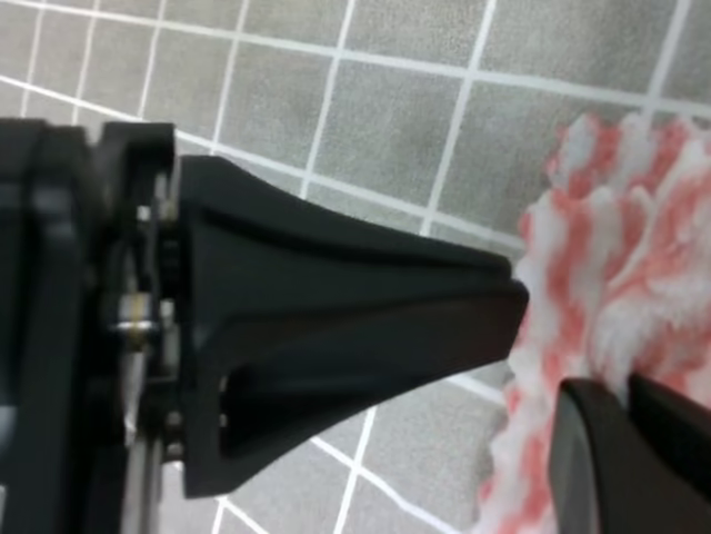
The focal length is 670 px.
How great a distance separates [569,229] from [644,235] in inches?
0.76

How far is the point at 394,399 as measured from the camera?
0.194 meters

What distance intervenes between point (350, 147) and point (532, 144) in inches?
2.32

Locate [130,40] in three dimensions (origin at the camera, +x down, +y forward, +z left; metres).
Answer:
(-0.101, 0.280, 0.088)

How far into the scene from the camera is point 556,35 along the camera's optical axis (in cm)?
16.5

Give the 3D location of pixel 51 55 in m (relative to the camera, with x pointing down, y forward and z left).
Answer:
(-0.109, 0.320, 0.137)

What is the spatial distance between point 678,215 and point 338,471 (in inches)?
4.77

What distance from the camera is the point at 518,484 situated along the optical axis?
0.548 ft

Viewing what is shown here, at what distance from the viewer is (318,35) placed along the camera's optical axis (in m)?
0.215

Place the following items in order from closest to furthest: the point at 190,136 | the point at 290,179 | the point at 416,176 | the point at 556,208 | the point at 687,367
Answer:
the point at 687,367 < the point at 556,208 < the point at 416,176 < the point at 290,179 < the point at 190,136

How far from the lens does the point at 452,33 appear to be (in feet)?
0.603

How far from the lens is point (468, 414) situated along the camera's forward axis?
178 millimetres

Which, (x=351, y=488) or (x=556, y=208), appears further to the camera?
(x=351, y=488)

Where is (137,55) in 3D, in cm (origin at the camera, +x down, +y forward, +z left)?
(-9.4, 27.7, 8.4)

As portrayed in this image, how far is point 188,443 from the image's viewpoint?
0.364 feet

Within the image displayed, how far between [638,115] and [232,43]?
0.476ft

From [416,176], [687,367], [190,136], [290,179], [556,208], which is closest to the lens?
[687,367]

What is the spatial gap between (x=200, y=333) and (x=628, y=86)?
11.4cm

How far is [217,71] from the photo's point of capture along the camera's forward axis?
0.246 m

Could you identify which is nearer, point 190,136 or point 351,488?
point 351,488

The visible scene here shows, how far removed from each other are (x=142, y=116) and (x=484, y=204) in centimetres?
16.0

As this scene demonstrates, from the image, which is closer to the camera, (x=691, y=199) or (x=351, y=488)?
(x=691, y=199)

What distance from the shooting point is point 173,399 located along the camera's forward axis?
10.8 cm
